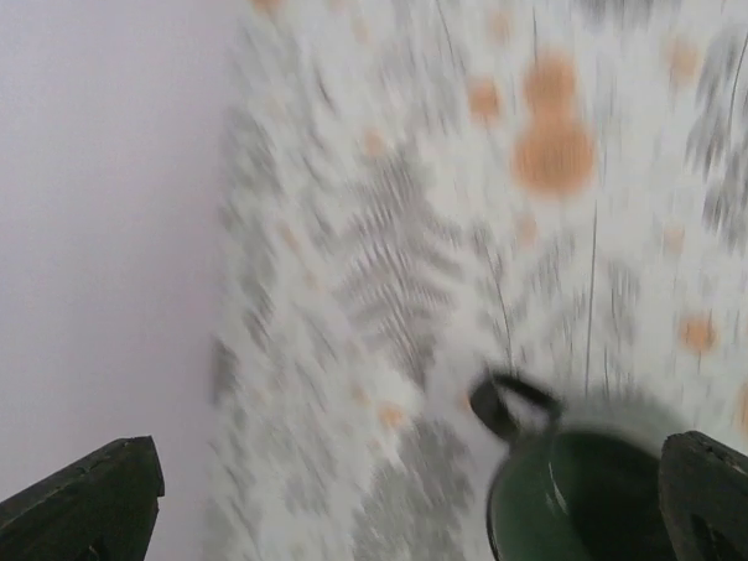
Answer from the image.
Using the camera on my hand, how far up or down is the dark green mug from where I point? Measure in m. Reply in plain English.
Looking through the wrist camera, the vertical separation between the gripper's forward line and the dark green mug is 0.095 m down.

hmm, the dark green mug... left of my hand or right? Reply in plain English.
To grasp the dark green mug, the jaws have to slide right.

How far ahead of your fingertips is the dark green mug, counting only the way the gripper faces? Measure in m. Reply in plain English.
For the fingertips to be even with the dark green mug, the arm must advance 0.080 m.

